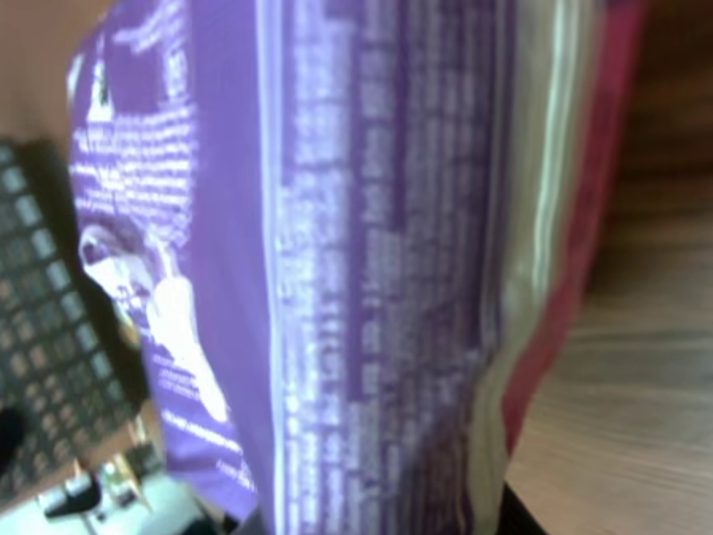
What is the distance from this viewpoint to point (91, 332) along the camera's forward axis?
593 millimetres

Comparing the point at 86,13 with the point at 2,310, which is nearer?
the point at 86,13

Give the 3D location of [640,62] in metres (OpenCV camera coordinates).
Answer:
(0.055, -0.039, 0.095)

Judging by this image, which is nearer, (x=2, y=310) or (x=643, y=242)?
(x=643, y=242)

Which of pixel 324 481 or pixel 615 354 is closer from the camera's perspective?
pixel 324 481

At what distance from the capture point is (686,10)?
8.6 centimetres

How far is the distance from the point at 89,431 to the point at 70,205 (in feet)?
0.82

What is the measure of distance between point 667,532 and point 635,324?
6.1 centimetres

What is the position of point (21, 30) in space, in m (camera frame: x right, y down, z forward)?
(-0.301, -0.213, 0.483)

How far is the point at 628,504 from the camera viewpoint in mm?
136

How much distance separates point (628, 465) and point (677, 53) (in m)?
0.10

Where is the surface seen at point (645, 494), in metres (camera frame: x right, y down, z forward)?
(0.077, 0.060, 0.130)

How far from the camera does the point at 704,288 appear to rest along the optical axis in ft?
0.33

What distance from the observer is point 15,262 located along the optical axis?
1.796ft

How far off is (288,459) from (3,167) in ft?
2.00

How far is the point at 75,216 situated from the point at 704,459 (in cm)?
62.5

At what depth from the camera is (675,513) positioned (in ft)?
0.41

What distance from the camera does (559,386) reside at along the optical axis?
14.0 centimetres

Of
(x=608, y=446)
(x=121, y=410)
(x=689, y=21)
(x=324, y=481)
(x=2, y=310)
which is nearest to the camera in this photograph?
(x=324, y=481)

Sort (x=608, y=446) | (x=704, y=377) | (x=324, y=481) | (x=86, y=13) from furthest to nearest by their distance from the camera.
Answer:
(x=86, y=13), (x=608, y=446), (x=704, y=377), (x=324, y=481)

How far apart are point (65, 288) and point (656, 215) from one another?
607 millimetres

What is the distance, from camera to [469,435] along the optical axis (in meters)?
0.06

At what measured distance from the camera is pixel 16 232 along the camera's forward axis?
550 millimetres
